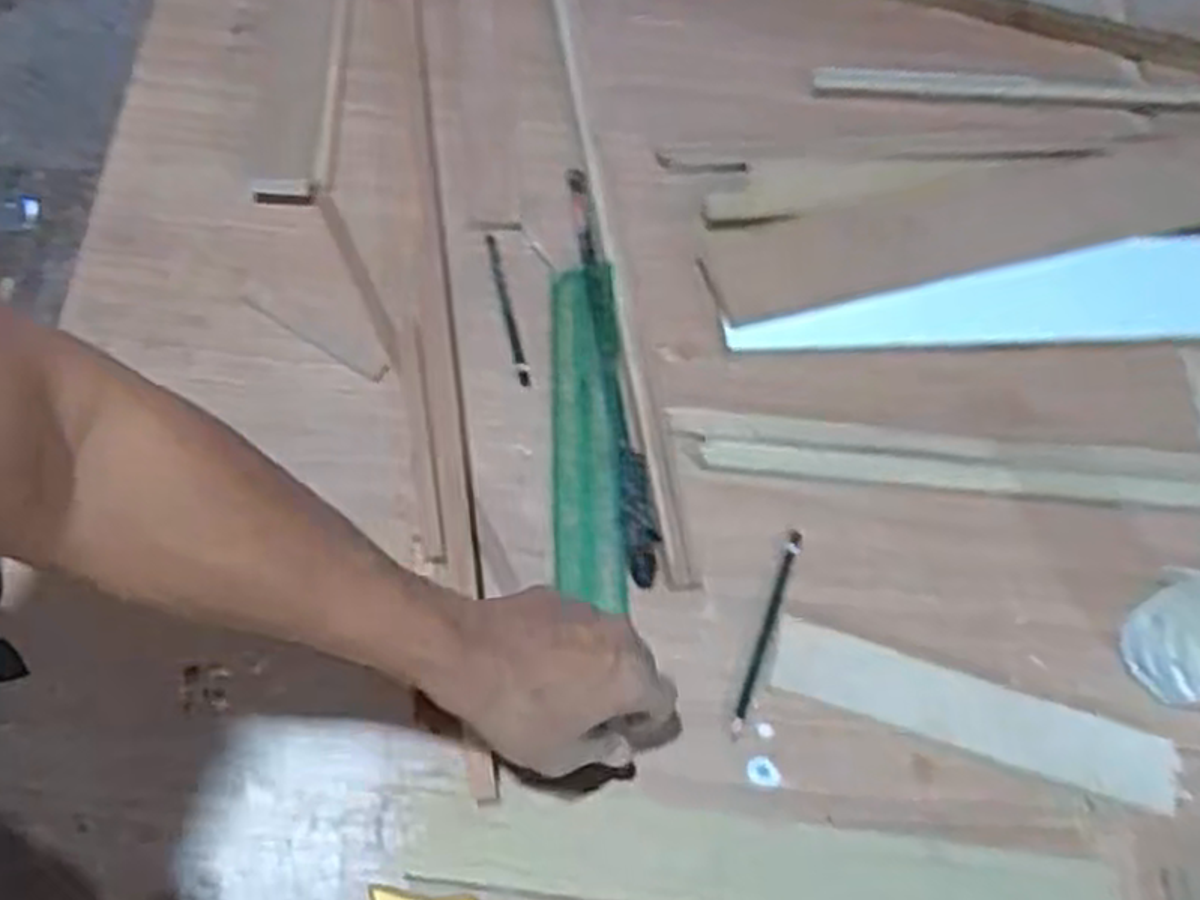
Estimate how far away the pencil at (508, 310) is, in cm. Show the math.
Edge pixels: (487, 232), (526, 387)
Actual size across the view: about 11.1 cm
Apparent size = sqrt((526 - 487)^2 + (387 - 232)^2) = 160 px
Focal length: about 1100 px
Depth = focal length * actual size / apparent size = 1100 * 11.1 / 160 = 76.3 cm
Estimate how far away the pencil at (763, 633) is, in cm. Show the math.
Edge pixels: (796, 529), (736, 734)
Actual size across the view: about 13.0 cm
Apparent size = sqrt((796 - 736)^2 + (734 - 529)^2) = 214 px
Depth = focal length * actual size / apparent size = 1100 * 13.0 / 214 = 66.8 cm
